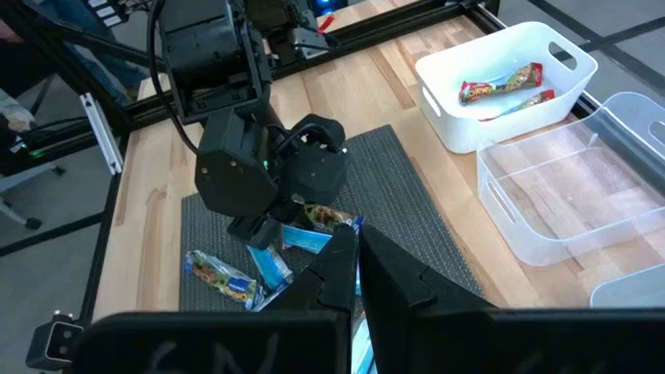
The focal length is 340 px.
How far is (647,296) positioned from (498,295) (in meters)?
0.13

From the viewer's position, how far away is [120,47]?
0.57 meters

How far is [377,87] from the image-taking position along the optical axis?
0.60 meters

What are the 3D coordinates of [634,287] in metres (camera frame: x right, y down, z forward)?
(0.262, 0.089, 0.288)

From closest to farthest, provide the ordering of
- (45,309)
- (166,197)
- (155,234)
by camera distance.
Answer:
1. (155,234)
2. (166,197)
3. (45,309)

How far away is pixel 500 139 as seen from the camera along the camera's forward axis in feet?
1.52

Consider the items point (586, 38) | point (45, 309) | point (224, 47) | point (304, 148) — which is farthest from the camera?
point (586, 38)

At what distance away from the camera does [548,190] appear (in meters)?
0.41

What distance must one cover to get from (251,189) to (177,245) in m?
0.29

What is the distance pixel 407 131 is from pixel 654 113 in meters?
0.28

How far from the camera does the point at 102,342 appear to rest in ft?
0.11

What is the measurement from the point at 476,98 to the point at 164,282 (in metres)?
0.52

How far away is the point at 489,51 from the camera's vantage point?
500 millimetres

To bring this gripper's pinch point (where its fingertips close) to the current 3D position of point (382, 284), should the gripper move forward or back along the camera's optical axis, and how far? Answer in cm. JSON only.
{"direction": "back", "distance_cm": 3.2}

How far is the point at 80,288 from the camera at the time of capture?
1.52 meters

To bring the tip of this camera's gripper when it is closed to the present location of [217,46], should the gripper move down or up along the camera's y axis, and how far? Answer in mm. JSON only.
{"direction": "up", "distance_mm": 127}

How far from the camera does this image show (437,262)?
1.289 ft

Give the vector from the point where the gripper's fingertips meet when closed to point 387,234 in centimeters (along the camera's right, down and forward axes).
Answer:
(6.1, 4.4, 31.9)

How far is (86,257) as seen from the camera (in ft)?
5.33

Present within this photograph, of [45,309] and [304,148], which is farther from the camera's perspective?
[45,309]

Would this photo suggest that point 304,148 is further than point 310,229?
No

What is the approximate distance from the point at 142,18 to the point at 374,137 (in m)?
1.62

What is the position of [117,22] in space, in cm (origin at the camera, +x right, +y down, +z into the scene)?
(-95.7, -73.1, 150.7)

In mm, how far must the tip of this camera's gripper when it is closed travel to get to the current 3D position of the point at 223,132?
181

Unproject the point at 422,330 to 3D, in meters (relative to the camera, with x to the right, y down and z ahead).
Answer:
(0.015, 0.024, 0.056)

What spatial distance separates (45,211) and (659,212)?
250.2 centimetres

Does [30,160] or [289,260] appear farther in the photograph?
[30,160]
